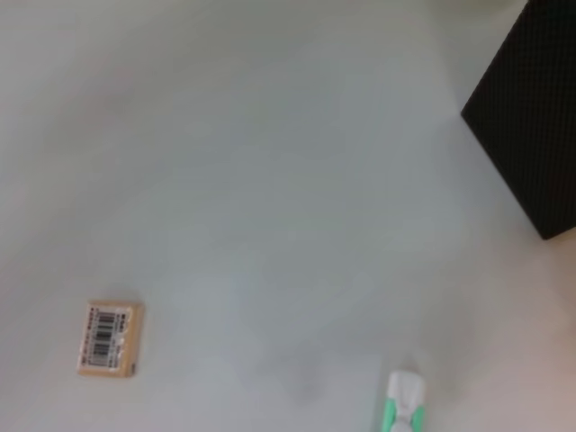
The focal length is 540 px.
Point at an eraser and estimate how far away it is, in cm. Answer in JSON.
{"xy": [110, 338], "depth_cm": 23.5}
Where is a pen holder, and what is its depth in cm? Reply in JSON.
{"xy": [531, 117], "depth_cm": 20.6}
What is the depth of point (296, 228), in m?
0.252
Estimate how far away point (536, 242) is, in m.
0.245
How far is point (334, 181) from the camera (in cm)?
25.6
